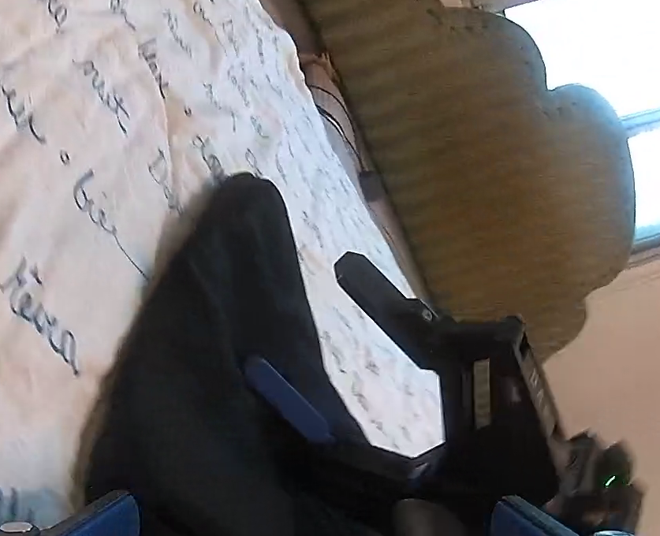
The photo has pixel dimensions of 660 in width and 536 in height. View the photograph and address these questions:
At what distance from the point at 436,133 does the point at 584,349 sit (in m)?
1.277

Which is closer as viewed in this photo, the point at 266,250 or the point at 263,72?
the point at 266,250

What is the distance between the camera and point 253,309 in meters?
0.310

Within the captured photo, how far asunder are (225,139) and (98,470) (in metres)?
0.254

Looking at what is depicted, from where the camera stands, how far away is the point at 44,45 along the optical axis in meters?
0.199

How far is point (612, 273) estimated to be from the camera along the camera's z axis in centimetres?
207.7

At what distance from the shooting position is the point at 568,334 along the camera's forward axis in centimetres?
228.8

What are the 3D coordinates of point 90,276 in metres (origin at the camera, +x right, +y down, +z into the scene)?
(-0.084, 0.001, 0.194)

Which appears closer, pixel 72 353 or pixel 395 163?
pixel 72 353

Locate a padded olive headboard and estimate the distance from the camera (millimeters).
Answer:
(474, 148), 1679 millimeters

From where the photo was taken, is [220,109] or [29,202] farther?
[220,109]

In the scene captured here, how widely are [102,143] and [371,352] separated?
0.402 meters

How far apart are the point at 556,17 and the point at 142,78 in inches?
60.82

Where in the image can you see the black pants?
[206, 385]

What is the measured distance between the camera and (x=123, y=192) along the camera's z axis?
233 mm

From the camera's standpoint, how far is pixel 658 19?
144.9 centimetres

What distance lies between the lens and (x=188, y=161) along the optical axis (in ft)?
0.998

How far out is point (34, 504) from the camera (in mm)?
134

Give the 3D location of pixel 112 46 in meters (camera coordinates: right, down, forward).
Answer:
(-0.102, -0.110, 0.255)
